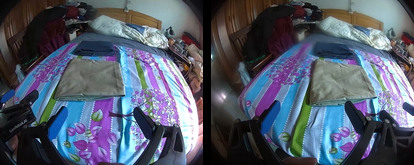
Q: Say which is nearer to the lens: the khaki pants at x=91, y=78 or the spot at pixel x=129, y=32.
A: The khaki pants at x=91, y=78.
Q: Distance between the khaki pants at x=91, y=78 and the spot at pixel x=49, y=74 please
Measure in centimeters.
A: roughly 29.5 cm
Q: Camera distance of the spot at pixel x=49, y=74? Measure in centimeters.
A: That's 42.9 cm.
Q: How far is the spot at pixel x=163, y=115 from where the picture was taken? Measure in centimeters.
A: About 27.4 cm.
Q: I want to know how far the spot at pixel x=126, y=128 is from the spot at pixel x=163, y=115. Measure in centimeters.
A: It's about 21.5 cm.
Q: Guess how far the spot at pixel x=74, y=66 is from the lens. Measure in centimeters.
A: About 45.4 cm from the camera.
